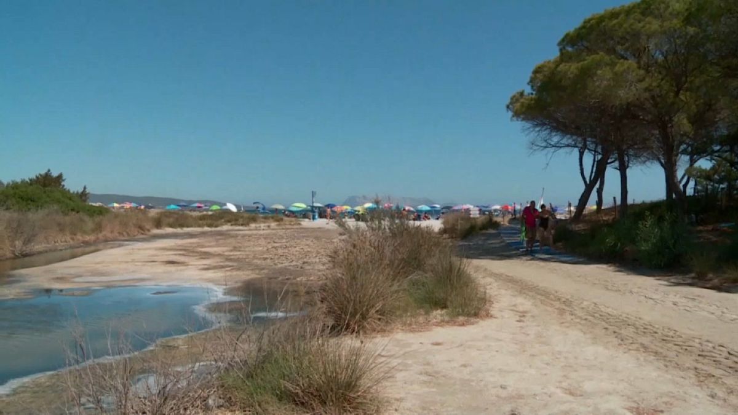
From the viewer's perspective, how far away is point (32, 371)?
819 cm

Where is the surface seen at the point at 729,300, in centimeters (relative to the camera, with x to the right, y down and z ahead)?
(655, 169, 1084)

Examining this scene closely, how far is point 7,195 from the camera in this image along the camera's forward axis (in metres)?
38.4

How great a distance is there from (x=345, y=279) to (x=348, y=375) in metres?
4.03

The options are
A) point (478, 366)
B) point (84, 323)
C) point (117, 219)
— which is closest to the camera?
point (478, 366)

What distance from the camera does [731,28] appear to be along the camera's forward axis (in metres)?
16.3

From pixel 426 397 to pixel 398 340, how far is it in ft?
8.39

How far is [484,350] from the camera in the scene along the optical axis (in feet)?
25.7

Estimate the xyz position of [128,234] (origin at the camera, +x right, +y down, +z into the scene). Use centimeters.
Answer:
(-1787, 201, 4434)

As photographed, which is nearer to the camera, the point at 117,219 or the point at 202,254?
the point at 202,254

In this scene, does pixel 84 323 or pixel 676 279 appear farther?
pixel 676 279

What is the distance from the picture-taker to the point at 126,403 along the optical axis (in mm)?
4375

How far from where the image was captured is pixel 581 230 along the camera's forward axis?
2477 cm

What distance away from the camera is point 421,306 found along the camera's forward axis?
414 inches

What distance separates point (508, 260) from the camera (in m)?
19.4

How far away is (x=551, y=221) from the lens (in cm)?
2408

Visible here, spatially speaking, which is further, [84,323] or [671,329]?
[84,323]

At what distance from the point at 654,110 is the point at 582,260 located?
237 inches

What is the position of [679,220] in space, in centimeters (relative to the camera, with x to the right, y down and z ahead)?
(912, 38, 1748)

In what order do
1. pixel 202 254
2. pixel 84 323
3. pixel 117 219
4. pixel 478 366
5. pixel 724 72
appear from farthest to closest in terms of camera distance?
pixel 117 219, pixel 202 254, pixel 724 72, pixel 84 323, pixel 478 366

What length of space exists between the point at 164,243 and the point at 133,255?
9106 millimetres

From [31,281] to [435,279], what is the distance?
13549 mm

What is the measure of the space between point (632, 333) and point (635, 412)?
3372 mm
